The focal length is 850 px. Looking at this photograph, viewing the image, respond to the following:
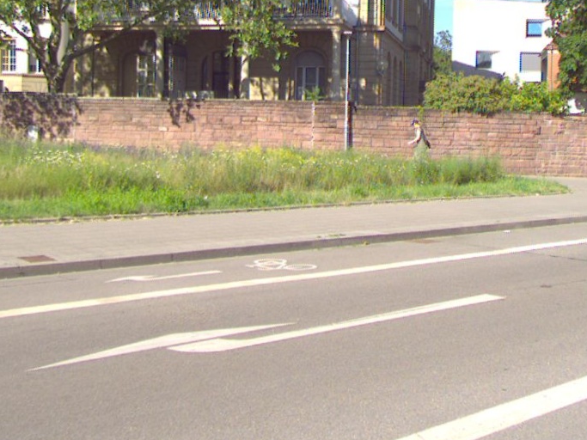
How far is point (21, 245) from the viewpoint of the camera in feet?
33.8

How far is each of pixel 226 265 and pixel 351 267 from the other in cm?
150

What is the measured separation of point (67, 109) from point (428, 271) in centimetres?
2440

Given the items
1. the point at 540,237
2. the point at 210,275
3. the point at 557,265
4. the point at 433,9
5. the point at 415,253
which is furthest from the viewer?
the point at 433,9

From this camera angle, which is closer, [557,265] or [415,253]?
[557,265]

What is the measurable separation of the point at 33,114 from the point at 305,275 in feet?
82.6

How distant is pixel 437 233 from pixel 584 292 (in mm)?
5344

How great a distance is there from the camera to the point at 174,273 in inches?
376

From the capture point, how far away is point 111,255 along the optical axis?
10.1 metres

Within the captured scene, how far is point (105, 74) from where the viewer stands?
45.1m

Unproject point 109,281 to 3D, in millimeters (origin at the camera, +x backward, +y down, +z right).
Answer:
(-8964, 612, -1934)

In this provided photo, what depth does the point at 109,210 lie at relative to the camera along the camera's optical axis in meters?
13.4

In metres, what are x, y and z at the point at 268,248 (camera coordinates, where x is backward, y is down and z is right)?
(-11.65, 0.37, -0.35)

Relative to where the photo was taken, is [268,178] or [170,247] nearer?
[170,247]

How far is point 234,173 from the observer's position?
17566 millimetres

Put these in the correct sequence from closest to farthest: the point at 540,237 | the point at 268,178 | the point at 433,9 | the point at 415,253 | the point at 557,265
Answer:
1. the point at 557,265
2. the point at 415,253
3. the point at 540,237
4. the point at 268,178
5. the point at 433,9

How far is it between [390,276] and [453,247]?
306cm

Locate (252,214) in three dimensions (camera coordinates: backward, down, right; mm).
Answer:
(-14368, -96, -702)

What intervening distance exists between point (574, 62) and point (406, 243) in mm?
45837

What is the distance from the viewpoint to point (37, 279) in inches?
354

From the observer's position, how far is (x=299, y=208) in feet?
51.0

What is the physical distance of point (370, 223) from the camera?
14.0m

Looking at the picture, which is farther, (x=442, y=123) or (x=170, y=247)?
(x=442, y=123)
